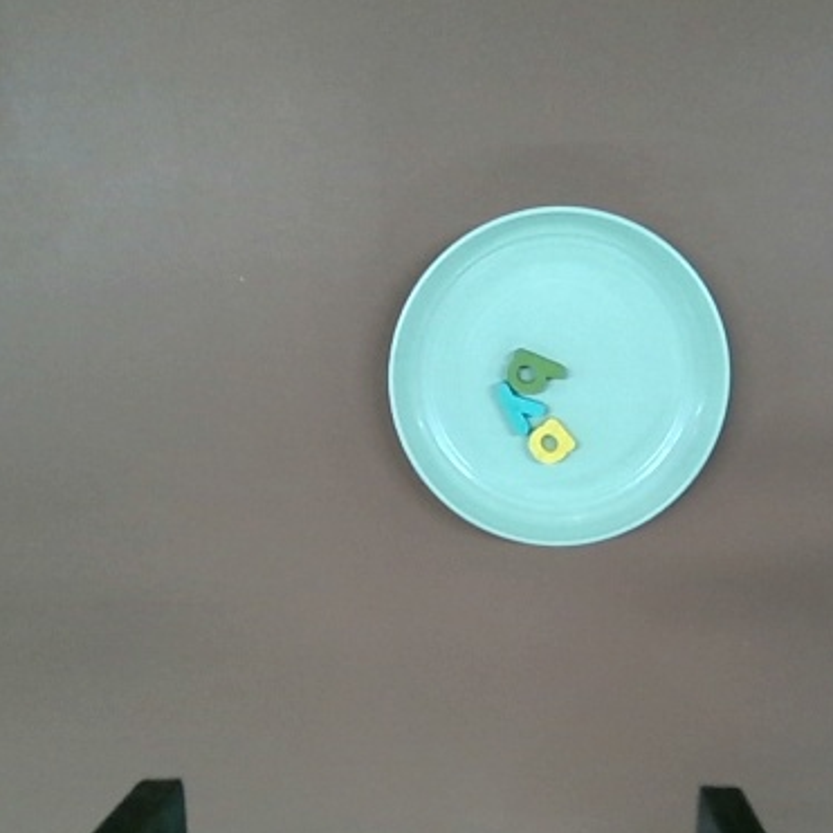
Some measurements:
> width check, the round pale mint-green plate vs 0.5 meters: is it wider
no
> Camera-to-round pale mint-green plate range?
about 0.513 meters
